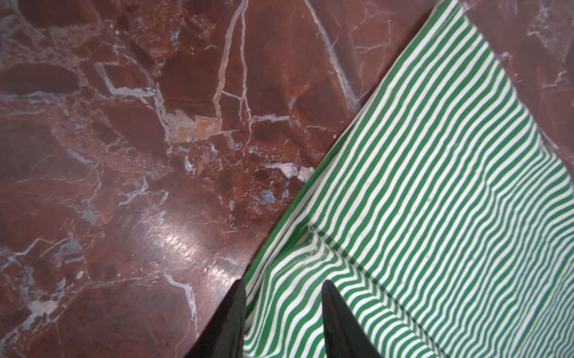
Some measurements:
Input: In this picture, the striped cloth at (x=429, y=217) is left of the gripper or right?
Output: right
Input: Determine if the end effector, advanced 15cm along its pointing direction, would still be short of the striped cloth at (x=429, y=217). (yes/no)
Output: no
